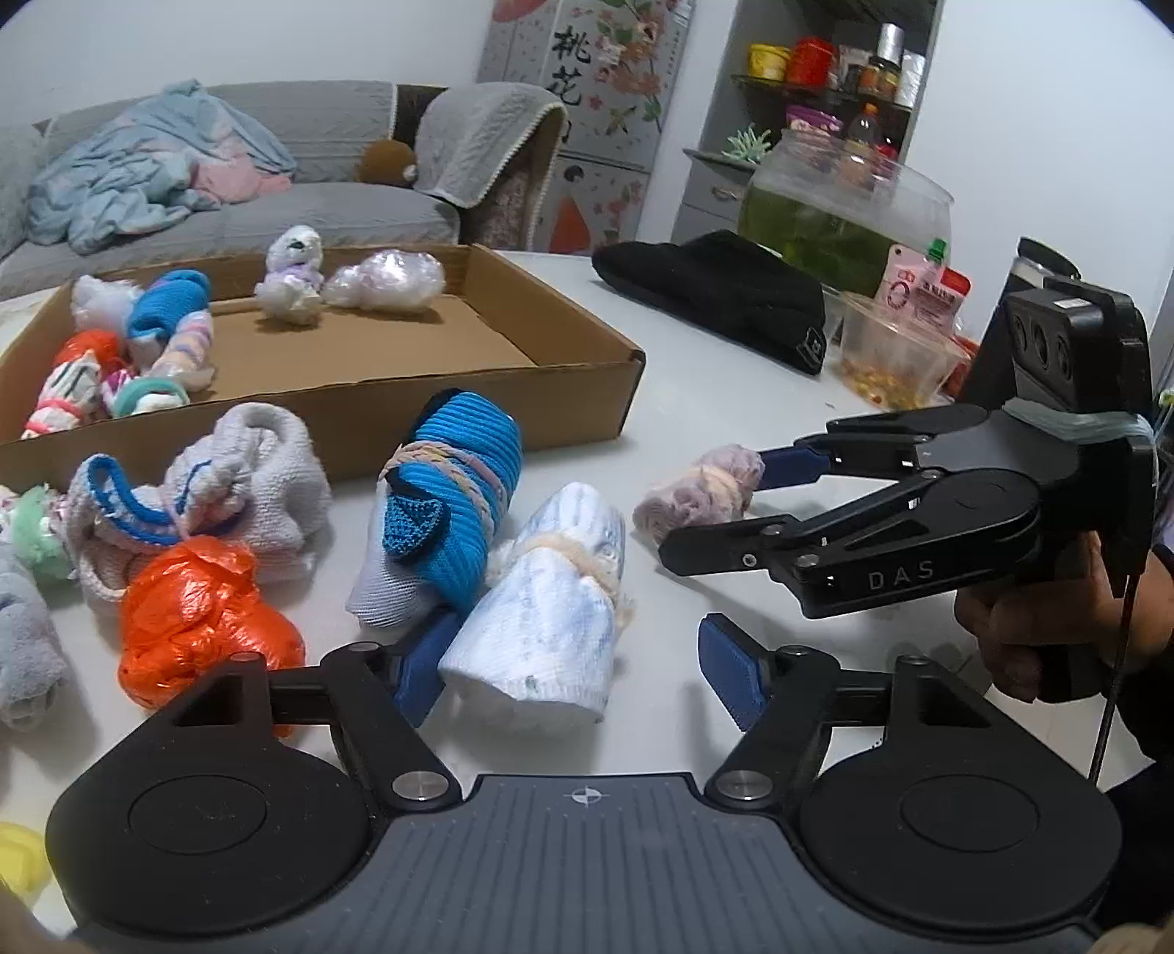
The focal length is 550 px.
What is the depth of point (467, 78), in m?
1.482
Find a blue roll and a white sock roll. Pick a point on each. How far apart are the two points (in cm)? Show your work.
Blue roll: pixel (447, 500), depth: about 14.4 cm
White sock roll: pixel (539, 624), depth: about 13.0 cm
Offset in the image plane: about 4.0 cm
Depth offset = 14.4 - 13.0 = 1.4 cm
Total distance = sqrt(offset in the image plane^2 + depth offset^2) = sqrt(4.0^2 + 1.4^2) = 4.2 cm
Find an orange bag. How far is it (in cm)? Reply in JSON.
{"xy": [201, 616], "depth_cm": 10.5}
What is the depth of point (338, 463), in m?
0.205
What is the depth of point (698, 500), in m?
0.214
